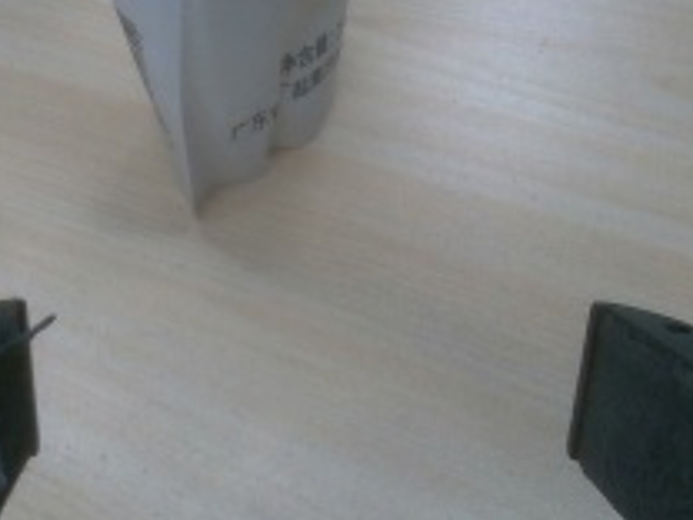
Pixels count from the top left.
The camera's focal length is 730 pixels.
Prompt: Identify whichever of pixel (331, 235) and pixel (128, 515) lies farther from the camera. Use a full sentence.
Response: Of pixel (331, 235) and pixel (128, 515), the more remote from the camera is pixel (331, 235).

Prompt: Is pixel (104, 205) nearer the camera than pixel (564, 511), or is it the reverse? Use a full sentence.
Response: In this photo, of pixel (104, 205) and pixel (564, 511), the one closer to the camera is pixel (564, 511).

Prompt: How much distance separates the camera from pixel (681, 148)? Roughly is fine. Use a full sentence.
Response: The image puts pixel (681, 148) at a depth of 0.20 metres.

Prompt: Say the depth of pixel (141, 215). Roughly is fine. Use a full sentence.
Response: The depth of pixel (141, 215) is 0.19 metres.

